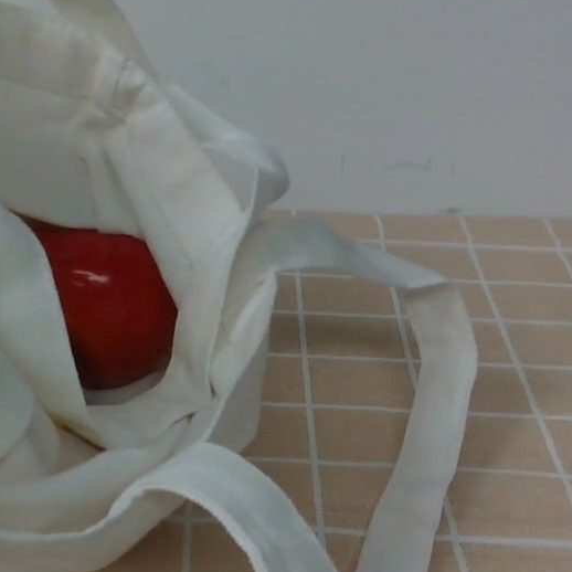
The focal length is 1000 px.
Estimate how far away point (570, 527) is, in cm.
38.6
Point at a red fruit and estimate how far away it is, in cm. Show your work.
Position in the image: (112, 303)
Edge pixels: (87, 230), (140, 378)
Apparent size = sqrt((140 - 87)^2 + (378 - 230)^2) = 157 px
Real size: about 6.3 cm
Distance = focal length * real size / apparent size = 1000 * 6.3 / 157 = 40.1 cm
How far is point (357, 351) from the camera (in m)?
0.486
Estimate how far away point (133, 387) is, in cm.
40.9
